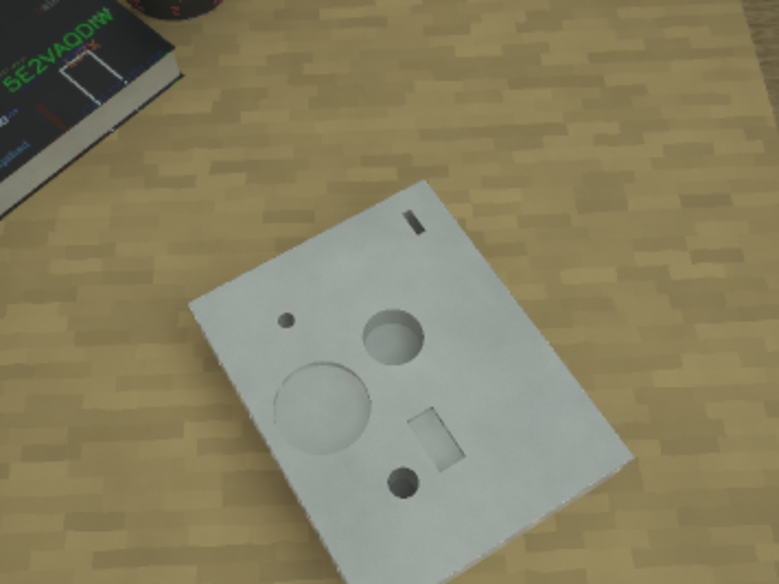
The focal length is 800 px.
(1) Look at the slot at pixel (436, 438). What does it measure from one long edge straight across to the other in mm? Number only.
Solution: 14
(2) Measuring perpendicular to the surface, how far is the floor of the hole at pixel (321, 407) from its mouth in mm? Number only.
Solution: 5
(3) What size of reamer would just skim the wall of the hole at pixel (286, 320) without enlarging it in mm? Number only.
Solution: 8
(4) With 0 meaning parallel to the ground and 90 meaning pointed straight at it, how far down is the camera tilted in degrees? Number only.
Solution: 64
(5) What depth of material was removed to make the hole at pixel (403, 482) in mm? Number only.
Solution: 24
